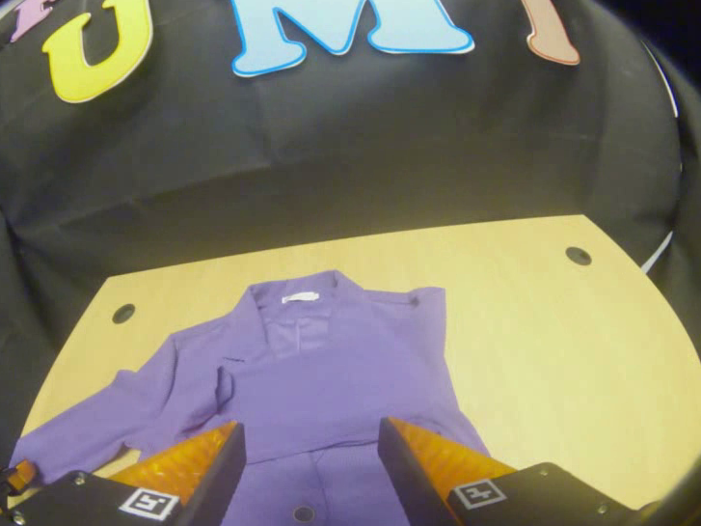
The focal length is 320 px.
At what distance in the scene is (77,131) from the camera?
1.232ft

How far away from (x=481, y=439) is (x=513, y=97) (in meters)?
0.572

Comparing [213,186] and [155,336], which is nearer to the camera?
[155,336]

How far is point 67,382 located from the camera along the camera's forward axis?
0.327 m

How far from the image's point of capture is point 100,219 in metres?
0.514

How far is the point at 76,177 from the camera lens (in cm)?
43.7

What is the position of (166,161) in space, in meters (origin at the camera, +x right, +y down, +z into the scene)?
(-0.321, -0.217, 0.461)

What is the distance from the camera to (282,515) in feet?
0.609

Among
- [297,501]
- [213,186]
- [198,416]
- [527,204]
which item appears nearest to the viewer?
[297,501]

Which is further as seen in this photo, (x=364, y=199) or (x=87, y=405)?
(x=364, y=199)

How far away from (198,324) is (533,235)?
63.9cm

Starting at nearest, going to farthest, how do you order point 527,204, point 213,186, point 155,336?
point 155,336
point 213,186
point 527,204

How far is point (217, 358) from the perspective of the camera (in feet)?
1.203

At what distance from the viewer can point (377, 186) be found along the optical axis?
53.5 cm

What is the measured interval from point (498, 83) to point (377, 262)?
1.401 feet

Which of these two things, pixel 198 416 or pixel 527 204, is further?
pixel 527 204

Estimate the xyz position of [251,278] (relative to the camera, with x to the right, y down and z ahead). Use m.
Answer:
(-0.177, 0.030, 0.534)

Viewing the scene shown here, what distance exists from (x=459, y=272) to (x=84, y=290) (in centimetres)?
93.0

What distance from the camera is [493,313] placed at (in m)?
0.398

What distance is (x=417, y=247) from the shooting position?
55.4 cm

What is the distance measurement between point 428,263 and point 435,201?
145mm

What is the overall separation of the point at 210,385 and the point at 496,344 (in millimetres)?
350

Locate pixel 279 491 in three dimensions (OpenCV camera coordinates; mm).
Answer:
(-57, 240, 208)
